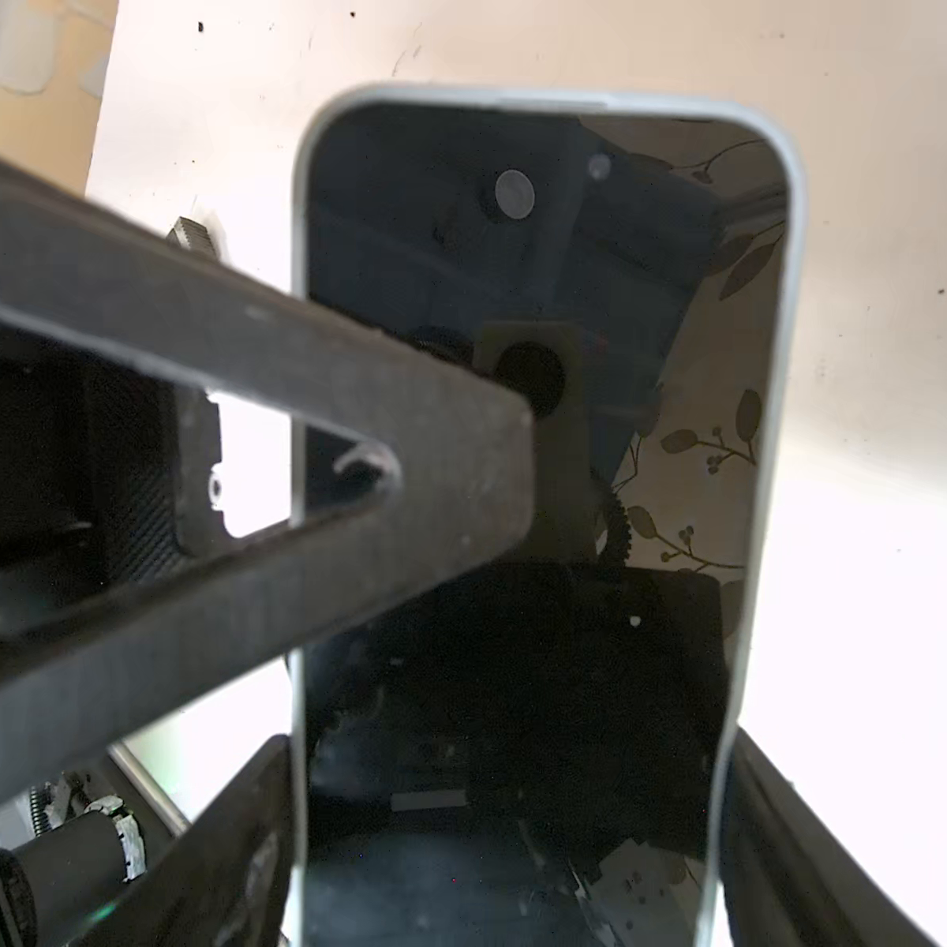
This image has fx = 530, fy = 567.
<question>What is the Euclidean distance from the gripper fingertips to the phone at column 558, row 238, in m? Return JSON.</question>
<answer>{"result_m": 0.083}</answer>
